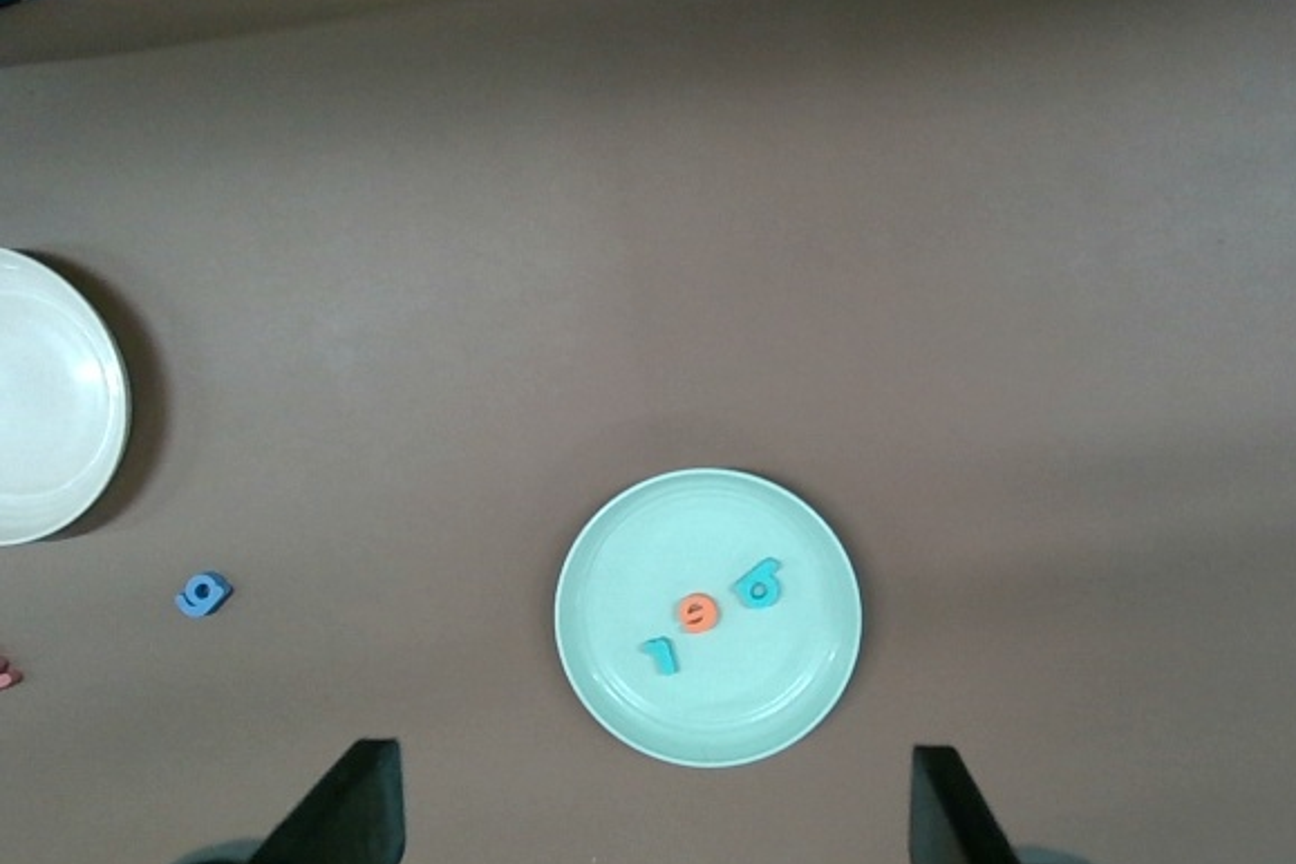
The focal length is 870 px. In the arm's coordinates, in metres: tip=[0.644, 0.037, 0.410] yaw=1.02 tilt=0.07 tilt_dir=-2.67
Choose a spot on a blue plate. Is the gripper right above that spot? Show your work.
Blue plate: pixel (708, 596)
Spot straight below the gripper: (736, 491)
Gap right in the image: about -0.020 m
Gap up in the image: about -0.071 m
Image right, in the arm's axes = (cos(yaw), sin(yaw)) = (cos(1.02), sin(1.02)) = (0.523, 0.852)
Image up, in the arm's axes = (-sin(yaw), cos(yaw)) = (-0.852, 0.523)
Move = gap right * image right + gap up * image up = -0.020 * (0.523, 0.852) + (-0.071) * (-0.852, 0.523) = (0.050, -0.054) m
Goal = tip + move = (0.644, 0.037) + (0.050, -0.054) = (0.694, -0.017) m
Distance to move = sqrt(0.050^2 + (-0.054)^2) = 0.074 m
Lined up (within 0.02 m)? 0.074 >= 0.02, so no
